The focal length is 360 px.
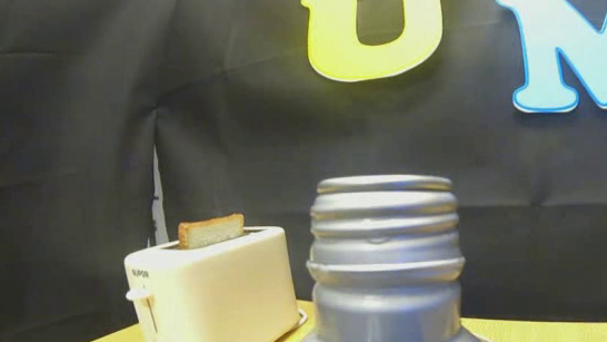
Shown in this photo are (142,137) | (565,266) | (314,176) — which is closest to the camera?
(565,266)

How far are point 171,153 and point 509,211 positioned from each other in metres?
0.841

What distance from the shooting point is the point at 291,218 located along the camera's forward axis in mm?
734

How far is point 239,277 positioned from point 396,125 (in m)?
0.402

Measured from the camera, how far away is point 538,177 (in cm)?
48.4

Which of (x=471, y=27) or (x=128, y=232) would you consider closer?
(x=471, y=27)

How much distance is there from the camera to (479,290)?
51.6cm

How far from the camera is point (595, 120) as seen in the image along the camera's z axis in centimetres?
44.0

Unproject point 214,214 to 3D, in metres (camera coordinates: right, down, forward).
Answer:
(-0.218, 0.110, 0.862)

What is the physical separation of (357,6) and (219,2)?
1.526 ft

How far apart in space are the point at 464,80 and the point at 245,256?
0.471 meters

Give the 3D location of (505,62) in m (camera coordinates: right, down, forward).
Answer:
(0.319, -0.230, 0.531)

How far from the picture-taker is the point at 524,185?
496 mm

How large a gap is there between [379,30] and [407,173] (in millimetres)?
335

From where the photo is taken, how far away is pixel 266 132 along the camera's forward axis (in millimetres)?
786

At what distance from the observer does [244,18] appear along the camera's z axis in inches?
34.46

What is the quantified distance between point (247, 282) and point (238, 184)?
1.460 feet

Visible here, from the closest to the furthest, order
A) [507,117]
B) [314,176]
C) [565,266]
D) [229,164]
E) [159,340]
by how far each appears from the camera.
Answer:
[159,340]
[565,266]
[507,117]
[314,176]
[229,164]

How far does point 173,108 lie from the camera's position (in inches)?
38.73

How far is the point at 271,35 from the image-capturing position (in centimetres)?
81.2

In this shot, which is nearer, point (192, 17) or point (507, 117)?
point (507, 117)

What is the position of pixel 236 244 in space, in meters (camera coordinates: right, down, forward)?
(-0.077, 0.090, 0.399)

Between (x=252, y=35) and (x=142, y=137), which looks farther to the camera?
(x=142, y=137)
